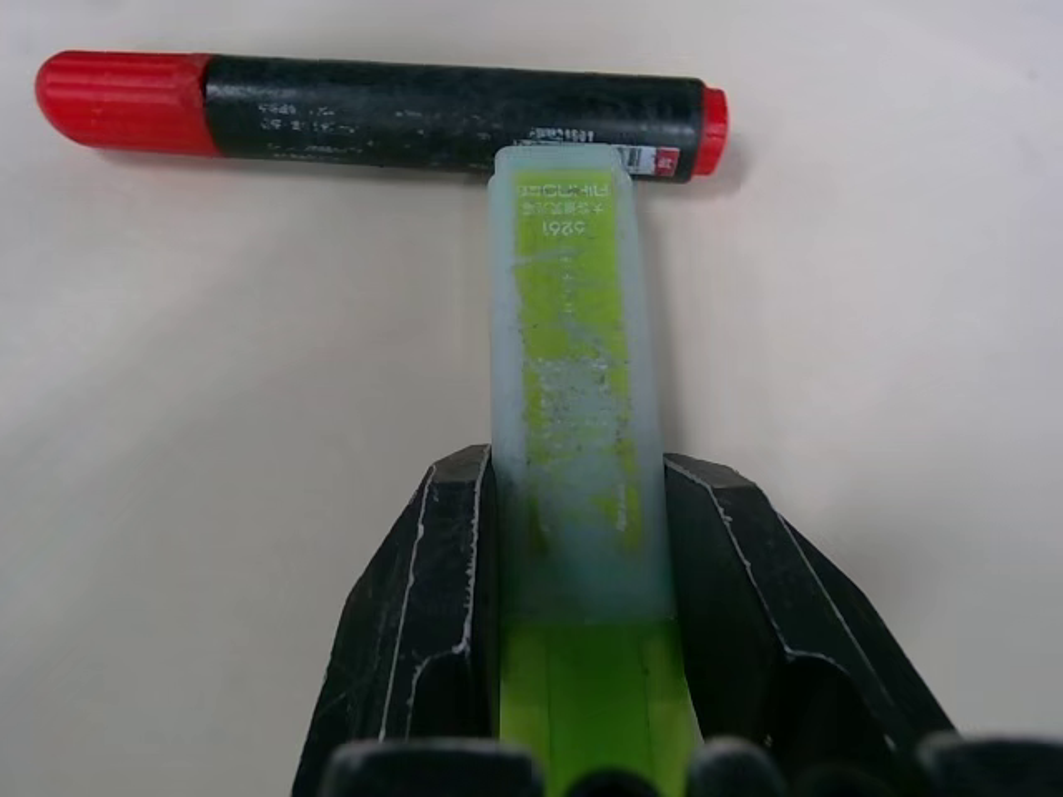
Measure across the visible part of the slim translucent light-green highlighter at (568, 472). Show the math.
True span ~ 2.2 cm
Opposite edges: (496, 474), (663, 470)
Span in the image = sqrt((663 - 496)**2 + (474 - 470)**2) = 167 px
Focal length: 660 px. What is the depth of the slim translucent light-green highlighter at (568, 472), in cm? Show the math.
Depth = focal length * true span / span in the image = 660 * 2.2 / 167 = 8.7 cm
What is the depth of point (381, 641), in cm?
6.0
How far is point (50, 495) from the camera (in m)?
0.10
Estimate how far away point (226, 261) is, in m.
0.12
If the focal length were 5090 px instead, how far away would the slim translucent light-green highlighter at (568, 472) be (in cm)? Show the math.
Depth = focal length * true span / span in the image = 5090 * 2.2 / 167 = 67.1 cm
